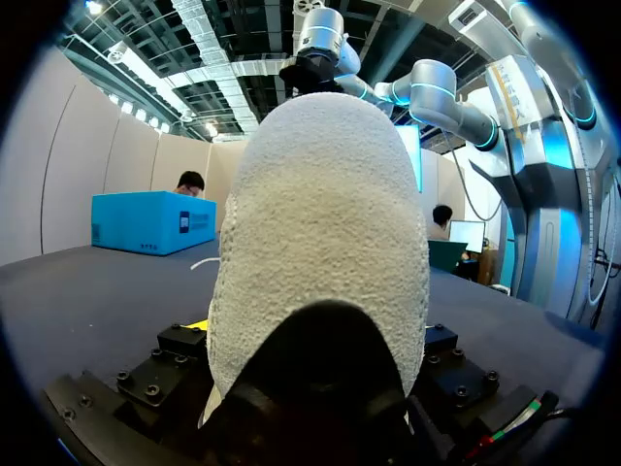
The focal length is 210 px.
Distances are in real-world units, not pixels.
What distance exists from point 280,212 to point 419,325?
0.207 ft

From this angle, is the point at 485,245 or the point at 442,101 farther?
the point at 485,245

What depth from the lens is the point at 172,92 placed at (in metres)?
3.242

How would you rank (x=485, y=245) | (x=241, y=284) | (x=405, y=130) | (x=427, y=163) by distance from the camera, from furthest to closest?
(x=427, y=163), (x=485, y=245), (x=405, y=130), (x=241, y=284)

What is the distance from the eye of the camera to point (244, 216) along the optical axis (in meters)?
0.067

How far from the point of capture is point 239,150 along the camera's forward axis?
94.74 inches

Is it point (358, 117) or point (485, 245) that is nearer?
point (358, 117)

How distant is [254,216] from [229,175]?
8.774 ft

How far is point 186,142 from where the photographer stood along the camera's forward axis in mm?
2123

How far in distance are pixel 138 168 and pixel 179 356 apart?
2.526m

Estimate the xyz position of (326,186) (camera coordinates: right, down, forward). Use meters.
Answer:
(0.006, -0.016, 0.065)

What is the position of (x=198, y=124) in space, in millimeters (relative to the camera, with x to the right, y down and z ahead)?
(-3164, -3240, 4624)

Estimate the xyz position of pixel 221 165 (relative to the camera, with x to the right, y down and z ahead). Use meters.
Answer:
(-1.135, -0.941, 2.396)

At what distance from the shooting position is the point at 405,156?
7.5cm

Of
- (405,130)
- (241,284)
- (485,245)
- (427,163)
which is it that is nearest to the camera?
(241,284)

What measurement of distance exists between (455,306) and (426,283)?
22.3 cm

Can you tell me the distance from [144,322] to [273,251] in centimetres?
16.1

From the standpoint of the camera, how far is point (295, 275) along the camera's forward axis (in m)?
0.060

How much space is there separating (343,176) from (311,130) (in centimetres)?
2.3

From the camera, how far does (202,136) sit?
490.2cm

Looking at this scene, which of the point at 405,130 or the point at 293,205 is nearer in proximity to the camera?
the point at 293,205

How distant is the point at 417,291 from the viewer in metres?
0.062

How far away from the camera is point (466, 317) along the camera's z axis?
173mm
